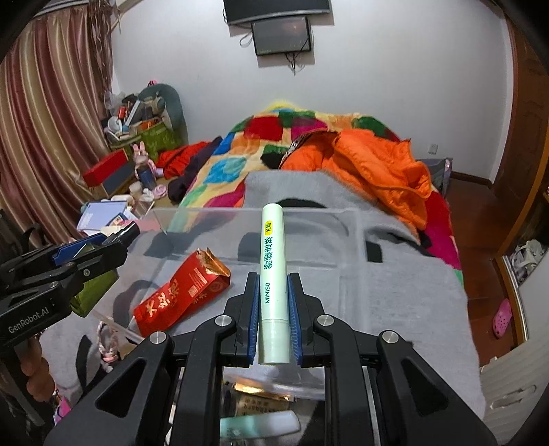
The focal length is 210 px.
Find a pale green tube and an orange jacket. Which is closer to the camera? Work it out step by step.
Pale green tube: pixel (272, 274), depth ≈ 10.9 cm
Orange jacket: pixel (380, 164), depth ≈ 39.3 cm
Comparison: 10.9 < 39.3
Answer: pale green tube
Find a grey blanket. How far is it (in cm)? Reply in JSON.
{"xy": [394, 291], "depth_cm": 19.0}
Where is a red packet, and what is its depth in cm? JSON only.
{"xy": [182, 291], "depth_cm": 21.5}
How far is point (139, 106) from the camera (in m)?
1.35
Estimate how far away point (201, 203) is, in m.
0.56
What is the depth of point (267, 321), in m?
0.09
